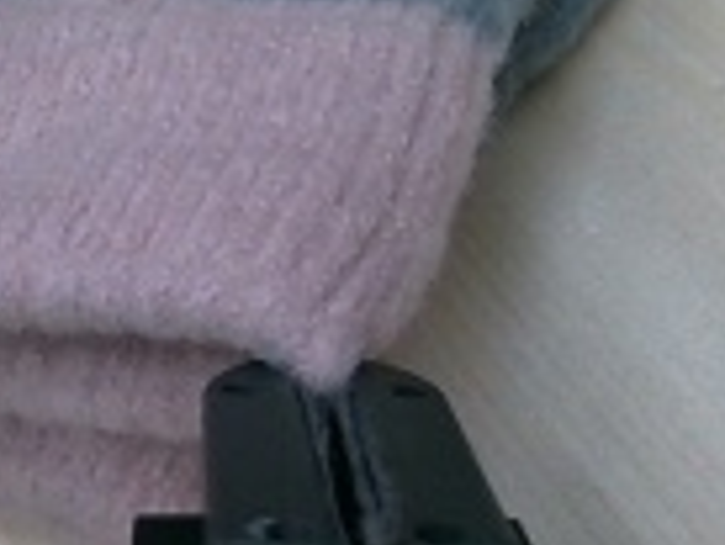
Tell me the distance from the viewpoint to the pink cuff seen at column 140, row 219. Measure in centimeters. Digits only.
11.6
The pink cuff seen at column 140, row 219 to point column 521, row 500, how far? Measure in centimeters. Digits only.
5.9
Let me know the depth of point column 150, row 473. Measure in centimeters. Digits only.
12.7
